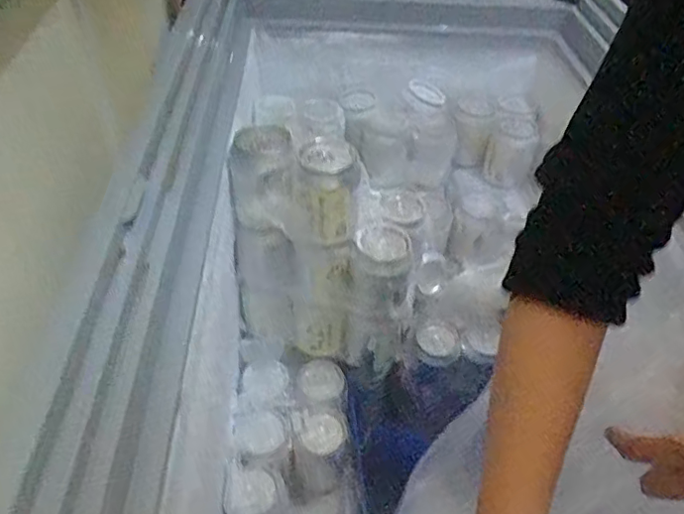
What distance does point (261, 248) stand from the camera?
0.591m

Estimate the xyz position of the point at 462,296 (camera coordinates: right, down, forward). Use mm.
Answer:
(161, 52, 736)

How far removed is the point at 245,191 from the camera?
52.9 centimetres

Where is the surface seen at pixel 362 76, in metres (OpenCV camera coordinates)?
(0.029, -0.260, 0.798)

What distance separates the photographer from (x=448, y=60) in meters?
0.823

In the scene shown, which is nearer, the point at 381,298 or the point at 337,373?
the point at 381,298

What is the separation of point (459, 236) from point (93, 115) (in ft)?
1.784

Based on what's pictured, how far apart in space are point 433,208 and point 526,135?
0.541 ft

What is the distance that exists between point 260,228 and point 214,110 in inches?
5.78

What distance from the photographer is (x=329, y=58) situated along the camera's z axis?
2.586 ft

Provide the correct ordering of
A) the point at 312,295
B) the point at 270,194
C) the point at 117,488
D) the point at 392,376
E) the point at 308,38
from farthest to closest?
the point at 308,38, the point at 392,376, the point at 312,295, the point at 270,194, the point at 117,488

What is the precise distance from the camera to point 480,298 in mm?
732

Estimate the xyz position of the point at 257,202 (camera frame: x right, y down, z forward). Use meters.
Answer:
(-0.082, -0.052, 0.536)

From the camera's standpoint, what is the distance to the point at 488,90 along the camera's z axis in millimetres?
833

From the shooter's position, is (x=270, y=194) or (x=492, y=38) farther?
(x=492, y=38)

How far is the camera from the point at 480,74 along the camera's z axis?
0.832 metres

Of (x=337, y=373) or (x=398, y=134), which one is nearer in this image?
(x=337, y=373)

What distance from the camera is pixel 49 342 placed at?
288 mm

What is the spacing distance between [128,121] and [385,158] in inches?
15.85

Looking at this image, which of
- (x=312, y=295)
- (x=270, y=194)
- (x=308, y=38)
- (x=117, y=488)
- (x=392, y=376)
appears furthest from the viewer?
(x=308, y=38)

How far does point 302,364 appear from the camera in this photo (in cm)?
67.3

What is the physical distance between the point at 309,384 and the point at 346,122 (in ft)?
1.208

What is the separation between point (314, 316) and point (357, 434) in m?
0.157
